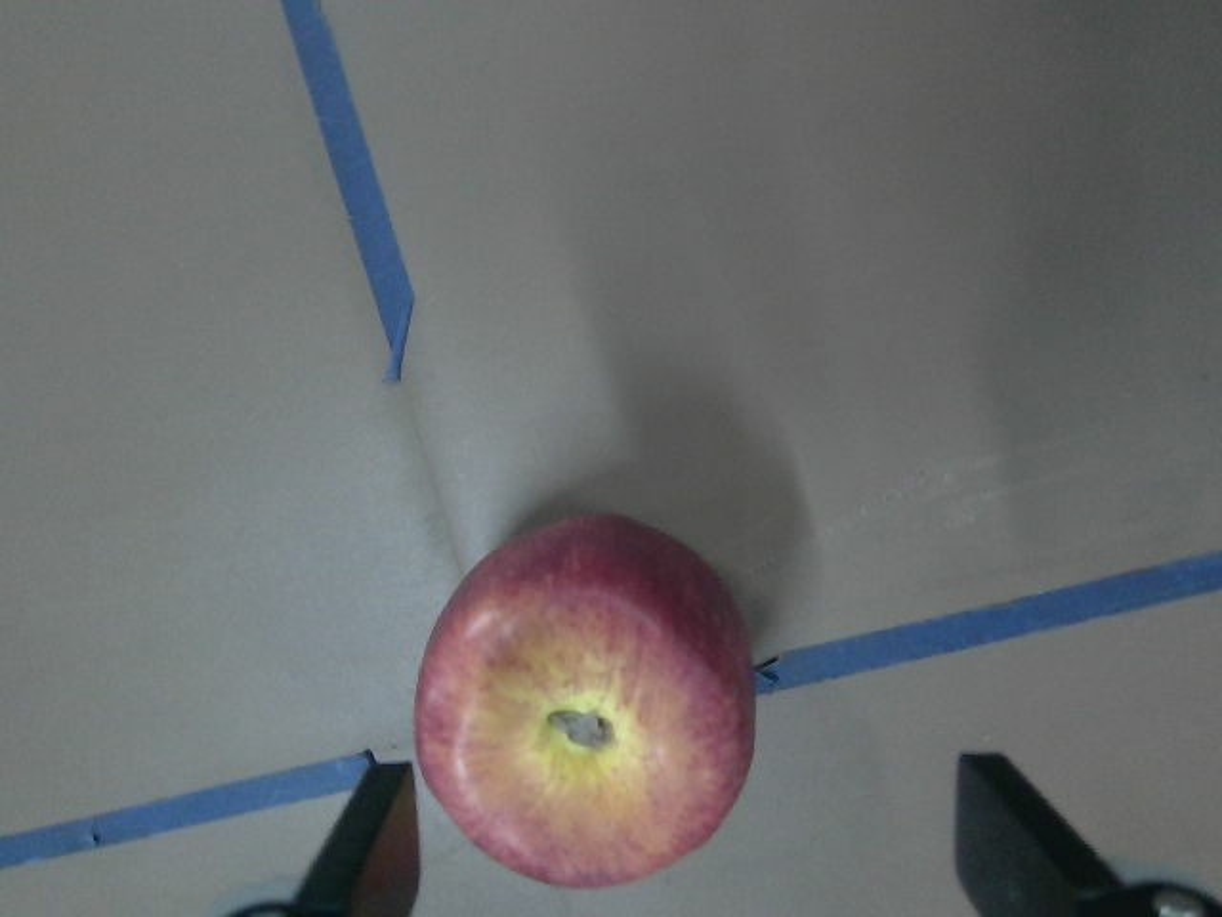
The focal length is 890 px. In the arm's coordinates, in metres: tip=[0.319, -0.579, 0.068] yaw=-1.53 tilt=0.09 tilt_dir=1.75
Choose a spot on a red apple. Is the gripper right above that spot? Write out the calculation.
Red apple: pixel (587, 692)
Spot straight below the gripper: (682, 761)
Offset right in the image ≈ -0.017 m
Offset up in the image ≈ 0.014 m
Image right, in the arm's axes = (cos(yaw), sin(yaw)) = (cos(-1.53), sin(-1.53)) = (0.041, -0.999)
Image up, in the arm's axes = (-sin(yaw), cos(yaw)) = (0.999, 0.041)
Move = offset right × image right + offset up × image up = -0.017 × (0.041, -0.999) + 0.014 × (0.999, 0.041) = (0.013, 0.018) m
Target = tip + move = (0.319, -0.579) + (0.013, 0.018) = (0.332, -0.561) m
Distance to move = √(0.013² + 0.018²) = 0.022 m
Lined up (within 0.02 m)? 0.022 ≥ 0.02, so no
